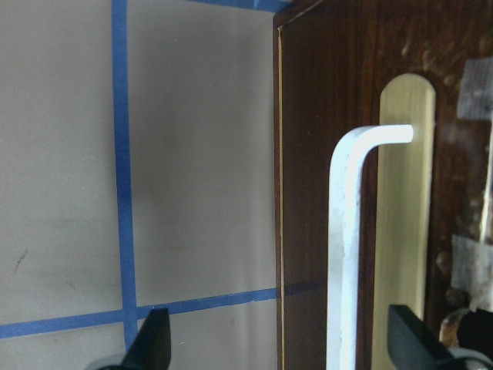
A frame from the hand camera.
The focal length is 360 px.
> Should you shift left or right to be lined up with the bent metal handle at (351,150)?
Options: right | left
right
